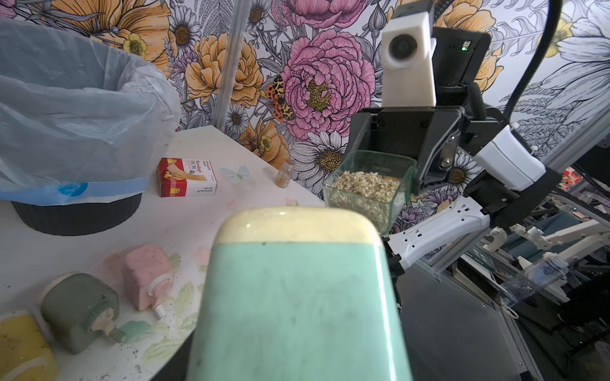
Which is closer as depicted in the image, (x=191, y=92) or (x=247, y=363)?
(x=247, y=363)

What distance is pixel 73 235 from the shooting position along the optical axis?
0.395 m

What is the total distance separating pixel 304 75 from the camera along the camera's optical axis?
0.752 meters

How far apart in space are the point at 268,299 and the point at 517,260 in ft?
4.573

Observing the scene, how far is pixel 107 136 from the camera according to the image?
0.308 meters

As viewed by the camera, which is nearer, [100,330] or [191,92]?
[100,330]

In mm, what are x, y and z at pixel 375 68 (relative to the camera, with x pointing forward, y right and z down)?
(653, 235, -331)

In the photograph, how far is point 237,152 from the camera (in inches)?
33.06

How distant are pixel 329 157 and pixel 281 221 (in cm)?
77.3

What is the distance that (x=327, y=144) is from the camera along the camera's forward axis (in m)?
0.803

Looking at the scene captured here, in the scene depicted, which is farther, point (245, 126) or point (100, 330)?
point (245, 126)

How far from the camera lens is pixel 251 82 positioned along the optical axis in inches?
33.28

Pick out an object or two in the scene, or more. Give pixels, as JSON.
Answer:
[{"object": "clear tray", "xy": [379, 162]}]

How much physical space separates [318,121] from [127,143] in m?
0.586

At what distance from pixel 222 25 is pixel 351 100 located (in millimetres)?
507

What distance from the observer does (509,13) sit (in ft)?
1.676

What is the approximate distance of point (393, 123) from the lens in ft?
0.718

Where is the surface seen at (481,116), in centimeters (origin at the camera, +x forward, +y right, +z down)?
(26.6, 22.8, -7.9)
